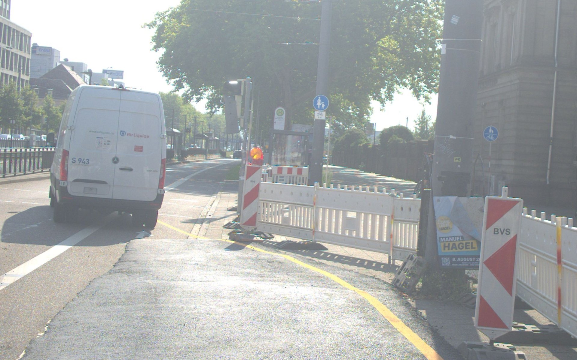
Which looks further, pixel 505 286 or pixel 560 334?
pixel 560 334

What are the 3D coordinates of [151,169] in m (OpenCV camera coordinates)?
(-2.45, -0.12, 18.71)

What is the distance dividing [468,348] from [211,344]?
220 cm

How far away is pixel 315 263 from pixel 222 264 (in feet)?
4.28

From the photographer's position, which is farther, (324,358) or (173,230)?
(173,230)

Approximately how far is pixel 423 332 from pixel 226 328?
1.70 metres

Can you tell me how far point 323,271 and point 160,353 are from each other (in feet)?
18.7

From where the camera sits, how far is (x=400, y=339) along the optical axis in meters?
8.60

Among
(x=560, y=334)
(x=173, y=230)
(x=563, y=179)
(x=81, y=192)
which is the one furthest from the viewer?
(x=563, y=179)

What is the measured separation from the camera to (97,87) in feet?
61.6

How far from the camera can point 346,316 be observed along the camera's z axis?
9.51 metres

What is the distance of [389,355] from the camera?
7915 mm

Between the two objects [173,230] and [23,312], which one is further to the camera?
[173,230]

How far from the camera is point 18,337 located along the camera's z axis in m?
8.71

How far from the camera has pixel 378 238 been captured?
52.3ft

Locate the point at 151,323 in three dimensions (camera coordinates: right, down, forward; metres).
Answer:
(-1.21, 1.30, 9.19)

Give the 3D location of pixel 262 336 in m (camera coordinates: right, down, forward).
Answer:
(-0.20, 1.33, 8.56)

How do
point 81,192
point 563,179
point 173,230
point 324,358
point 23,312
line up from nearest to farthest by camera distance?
point 324,358, point 23,312, point 81,192, point 173,230, point 563,179

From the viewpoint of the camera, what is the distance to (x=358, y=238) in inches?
645

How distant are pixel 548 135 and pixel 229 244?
83.0 ft

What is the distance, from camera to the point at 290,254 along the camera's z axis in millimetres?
16518

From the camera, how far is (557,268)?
9557 millimetres

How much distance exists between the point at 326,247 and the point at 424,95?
4940cm
